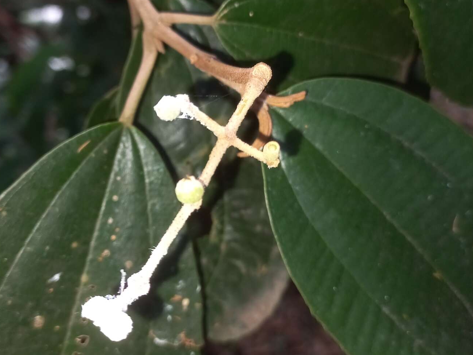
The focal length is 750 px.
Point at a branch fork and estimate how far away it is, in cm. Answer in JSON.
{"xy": [187, 194], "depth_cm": 12.4}
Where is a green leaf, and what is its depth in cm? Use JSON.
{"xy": [225, 198], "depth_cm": 19.7}
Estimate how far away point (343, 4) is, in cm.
17.0
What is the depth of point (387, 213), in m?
0.151
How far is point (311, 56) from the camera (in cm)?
17.0
